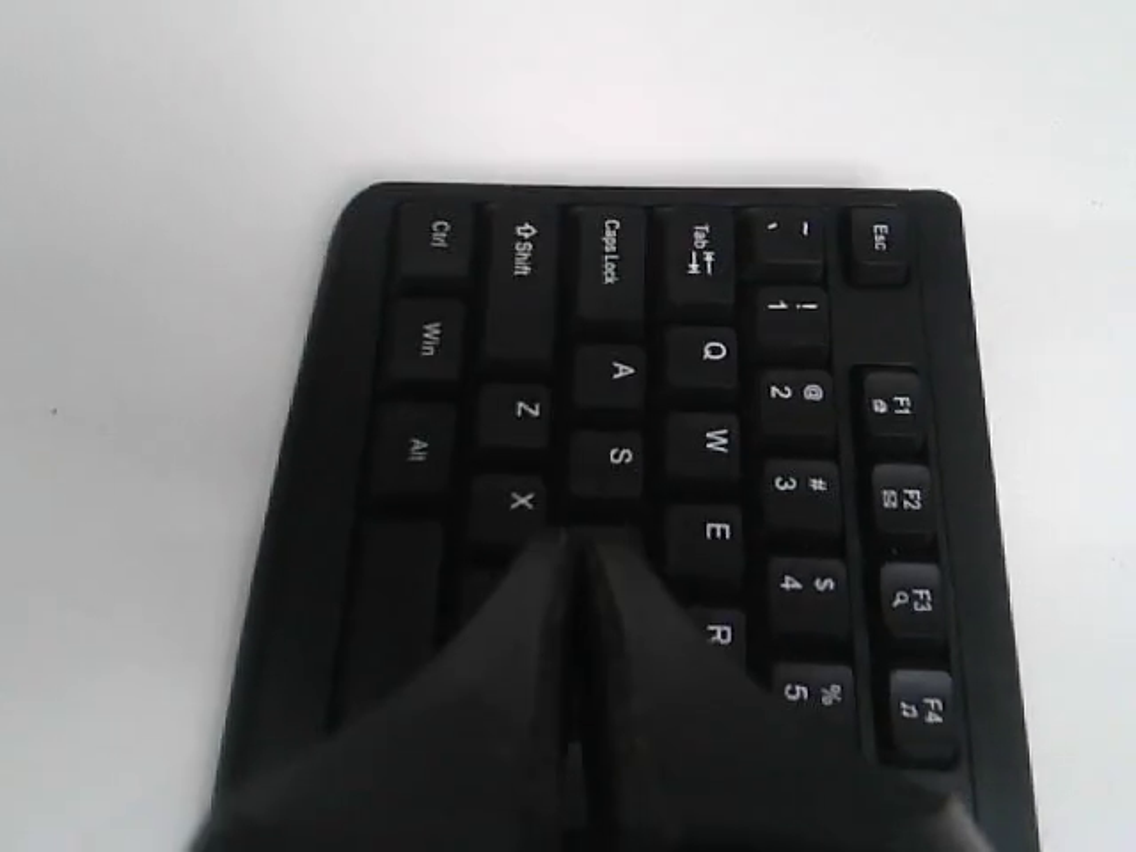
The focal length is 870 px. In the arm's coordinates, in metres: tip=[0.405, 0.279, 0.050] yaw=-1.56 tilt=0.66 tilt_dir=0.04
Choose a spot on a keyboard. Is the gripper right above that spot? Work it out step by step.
Keyboard: pixel (728, 380)
Spot straight below the gripper: (573, 646)
Gap right in the image ≈ 0.031 m
Gap up in the image ≈ 0.052 m
Image right, in the arm's axes = (cos(yaw), sin(yaw)) = (cos(-1.56), sin(-1.56)) = (0.011, -1.000)
Image up, in the arm's axes = (-sin(yaw), cos(yaw)) = (1.000, 0.011)
Move = gap right × image right + gap up × image up = 0.031 × (0.011, -1.000) + 0.052 × (1.000, 0.011) = (0.052, -0.030) m
New position = tip + move = (0.405, 0.279) + (0.052, -0.030) = (0.457, 0.249) m
Distance to move = √(0.052² + (-0.030)²) = 0.060 m
Lined up (within 0.02 m)? 0.060 ≥ 0.02, so no
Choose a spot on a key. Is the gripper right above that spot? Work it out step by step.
Key: pixel (519, 345)
Spot straight below the gripper: (573, 646)
Gap right in the image ≈ -0.012 m
Gap up in the image ≈ 0.059 m
Image right, in the arm's axes = (cos(yaw), sin(yaw)) = (cos(-1.56), sin(-1.56)) = (0.011, -1.000)
Image up, in the arm's axes = (-sin(yaw), cos(yaw)) = (1.000, 0.011)
Move = gap right × image right + gap up × image up = -0.012 × (0.011, -1.000) + 0.059 × (1.000, 0.011) = (0.059, 0.013) m
New position = tip + move = (0.405, 0.279) + (0.059, 0.013) = (0.464, 0.292) m
Distance to move = √(0.059² + 0.013²) = 0.060 m
Lined up (within 0.02 m)? 0.060 ≥ 0.02, so no
